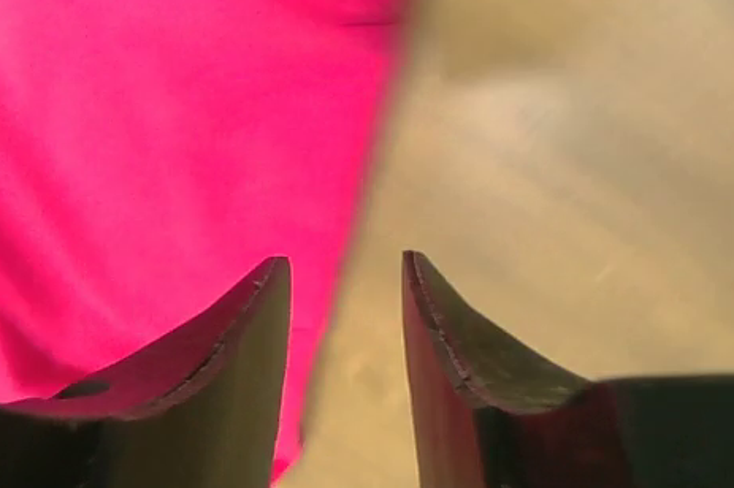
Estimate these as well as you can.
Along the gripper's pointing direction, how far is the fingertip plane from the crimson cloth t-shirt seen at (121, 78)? 3.1in
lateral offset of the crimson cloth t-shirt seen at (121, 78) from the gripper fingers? left: 3.0in
